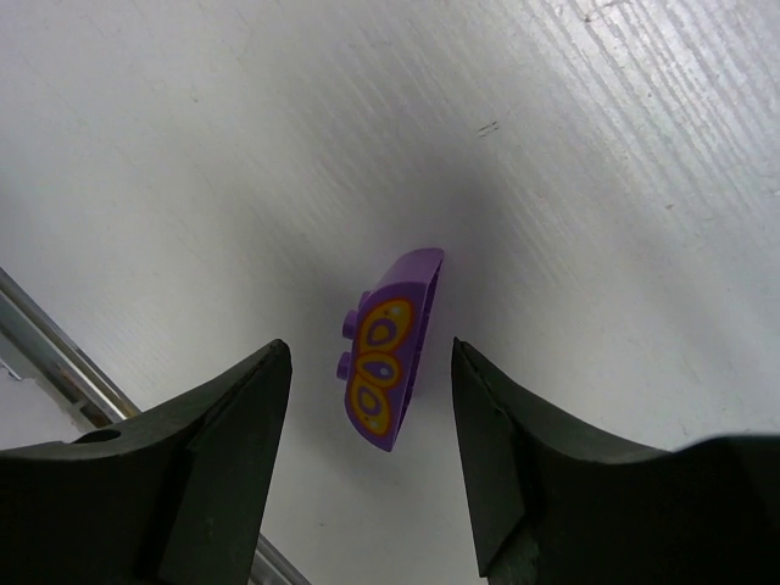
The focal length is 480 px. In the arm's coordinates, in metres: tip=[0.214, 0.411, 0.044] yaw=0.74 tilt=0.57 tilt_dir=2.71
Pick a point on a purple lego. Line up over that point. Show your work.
Purple lego: pixel (388, 349)
Spot straight below the gripper: (370, 352)
Error right in the image: about 0.007 m
Error up in the image: about 0.005 m
Image right, in the arm's axes = (cos(yaw), sin(yaw)) = (cos(0.74), sin(0.74)) = (0.738, 0.674)
Image up, in the arm's axes = (-sin(yaw), cos(yaw)) = (-0.674, 0.738)
Move = error right * image right + error up * image up = 0.007 * (0.738, 0.674) + 0.005 * (-0.674, 0.738) = (0.002, 0.008) m
Goal = tip + move = (0.214, 0.411) + (0.002, 0.008) = (0.216, 0.419) m
Length of the move = sqrt(0.002^2 + 0.008^2) = 0.008 m
Lined up already (within 0.02 m)? 0.008 < 0.02, so yes
